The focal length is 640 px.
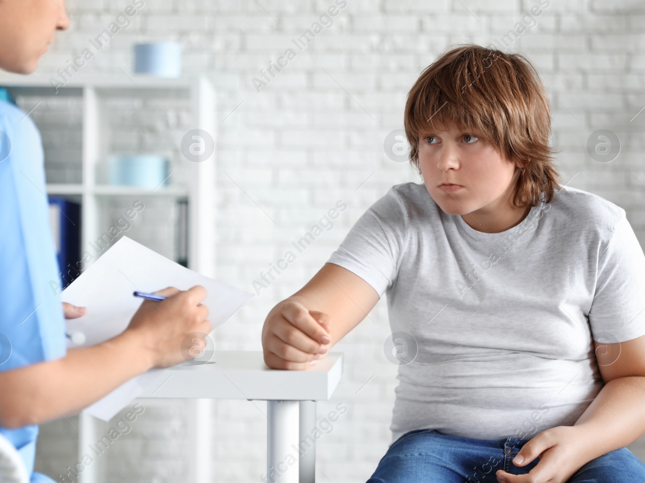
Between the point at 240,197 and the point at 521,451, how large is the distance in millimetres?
1856

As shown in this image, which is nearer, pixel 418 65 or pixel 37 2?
pixel 37 2

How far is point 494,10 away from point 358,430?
1823 millimetres

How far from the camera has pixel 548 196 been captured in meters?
1.38

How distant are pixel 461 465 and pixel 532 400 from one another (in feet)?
0.66

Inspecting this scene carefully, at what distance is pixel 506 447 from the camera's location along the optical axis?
1.16 meters

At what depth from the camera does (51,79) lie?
95.1 inches

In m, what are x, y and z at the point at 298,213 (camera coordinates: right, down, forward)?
(-0.10, -0.12, 2.71)

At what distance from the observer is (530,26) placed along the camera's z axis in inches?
105

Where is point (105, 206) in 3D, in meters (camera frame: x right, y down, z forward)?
(-0.88, -0.14, 2.58)

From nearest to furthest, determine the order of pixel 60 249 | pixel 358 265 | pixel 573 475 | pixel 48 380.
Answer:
pixel 48 380, pixel 573 475, pixel 358 265, pixel 60 249

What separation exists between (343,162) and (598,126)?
3.43 ft

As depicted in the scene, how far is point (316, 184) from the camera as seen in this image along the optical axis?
2.71m

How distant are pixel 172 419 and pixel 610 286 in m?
2.02

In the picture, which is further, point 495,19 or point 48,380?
point 495,19

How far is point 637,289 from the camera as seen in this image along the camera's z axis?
1.26 meters

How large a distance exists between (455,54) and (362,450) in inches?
72.2

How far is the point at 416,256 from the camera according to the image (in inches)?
53.7

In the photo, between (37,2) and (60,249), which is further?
(60,249)

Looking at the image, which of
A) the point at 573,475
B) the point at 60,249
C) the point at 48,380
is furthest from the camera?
the point at 60,249

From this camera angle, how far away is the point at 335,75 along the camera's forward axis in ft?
8.85

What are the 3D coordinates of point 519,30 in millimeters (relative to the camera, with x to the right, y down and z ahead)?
(805, -862, 2660)

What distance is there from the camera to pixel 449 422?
1.23 meters
